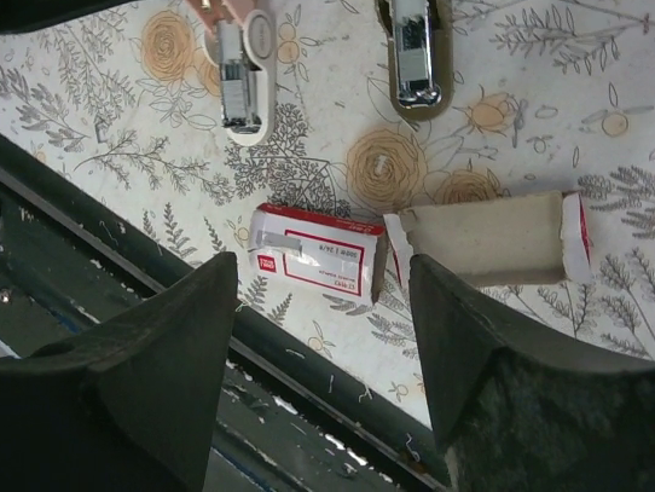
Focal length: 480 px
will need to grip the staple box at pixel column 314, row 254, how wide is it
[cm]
Just about 3.7 cm.
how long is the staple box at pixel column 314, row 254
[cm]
That's around 7.0 cm.
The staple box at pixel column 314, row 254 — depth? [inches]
Estimated at 9.1 in.
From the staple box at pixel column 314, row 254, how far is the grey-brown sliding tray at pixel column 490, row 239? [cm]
Just about 8.2 cm.
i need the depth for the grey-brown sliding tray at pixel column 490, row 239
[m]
Depth: 0.213 m.
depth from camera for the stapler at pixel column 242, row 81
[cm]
23.4 cm.
